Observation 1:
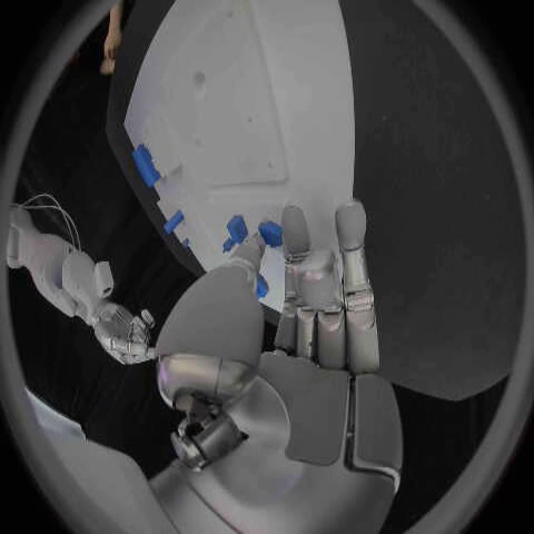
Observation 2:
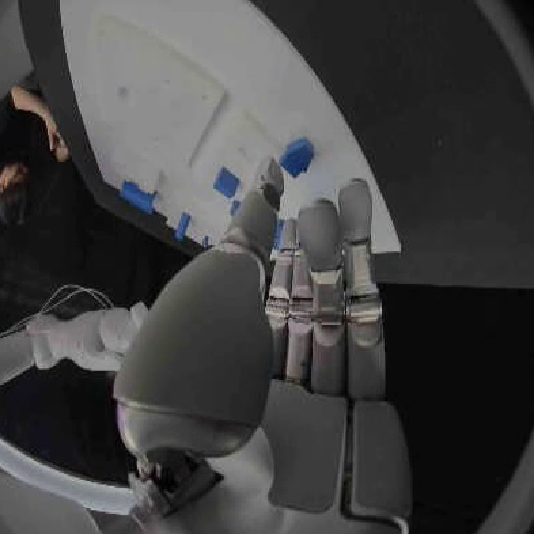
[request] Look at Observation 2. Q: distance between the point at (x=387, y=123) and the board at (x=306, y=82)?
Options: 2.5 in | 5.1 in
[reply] 2.5 in
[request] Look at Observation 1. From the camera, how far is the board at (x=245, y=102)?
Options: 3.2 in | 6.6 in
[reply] 3.2 in
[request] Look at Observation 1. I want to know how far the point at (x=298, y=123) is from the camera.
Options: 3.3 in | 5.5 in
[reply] 3.3 in
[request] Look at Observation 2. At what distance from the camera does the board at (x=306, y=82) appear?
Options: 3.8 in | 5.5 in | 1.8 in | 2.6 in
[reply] 3.8 in
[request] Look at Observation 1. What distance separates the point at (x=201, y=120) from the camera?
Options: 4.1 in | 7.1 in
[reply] 4.1 in
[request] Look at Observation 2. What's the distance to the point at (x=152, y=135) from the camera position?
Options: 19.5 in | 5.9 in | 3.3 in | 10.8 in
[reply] 5.9 in
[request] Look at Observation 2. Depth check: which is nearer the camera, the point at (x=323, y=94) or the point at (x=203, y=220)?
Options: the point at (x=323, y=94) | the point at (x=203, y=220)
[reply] the point at (x=323, y=94)
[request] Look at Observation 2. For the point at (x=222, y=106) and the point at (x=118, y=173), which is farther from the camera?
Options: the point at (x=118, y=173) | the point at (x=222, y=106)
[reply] the point at (x=118, y=173)
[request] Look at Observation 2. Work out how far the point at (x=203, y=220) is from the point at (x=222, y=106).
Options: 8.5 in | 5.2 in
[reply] 8.5 in
